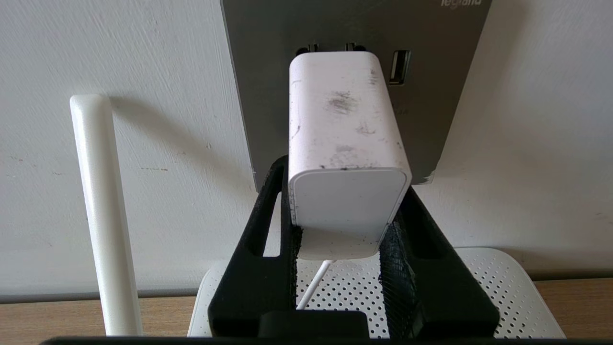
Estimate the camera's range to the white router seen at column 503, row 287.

191mm.

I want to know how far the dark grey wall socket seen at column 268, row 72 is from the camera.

112mm.

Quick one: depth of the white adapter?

83mm.

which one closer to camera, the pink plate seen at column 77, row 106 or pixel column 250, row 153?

Not in this picture.

